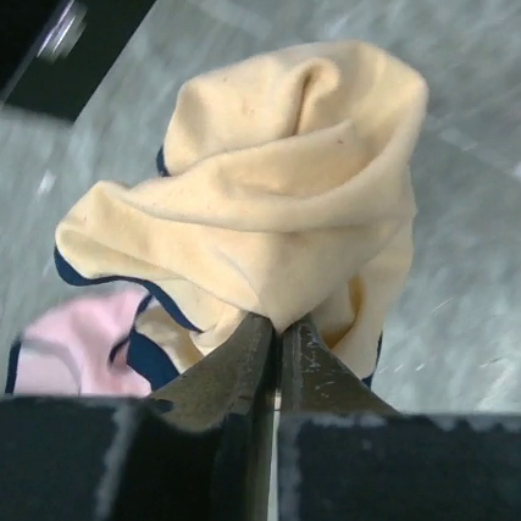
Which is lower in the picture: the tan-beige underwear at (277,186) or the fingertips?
In the picture, the fingertips appear lower than the tan-beige underwear at (277,186).

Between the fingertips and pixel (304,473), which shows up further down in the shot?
Pixel (304,473) is further down in the shot.

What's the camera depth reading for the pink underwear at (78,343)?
I'd say 405 millimetres.

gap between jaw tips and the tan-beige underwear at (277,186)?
Roughly 41 millimetres.

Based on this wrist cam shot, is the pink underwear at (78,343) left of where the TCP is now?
Yes.

